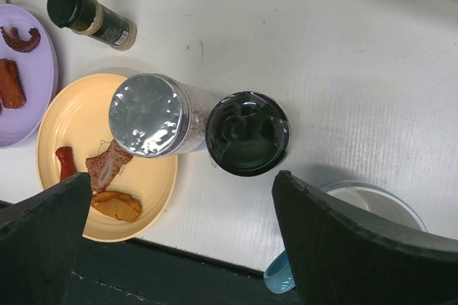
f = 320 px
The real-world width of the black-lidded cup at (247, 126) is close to 0.060m.
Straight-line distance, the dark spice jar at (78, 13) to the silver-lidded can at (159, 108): 0.151m.
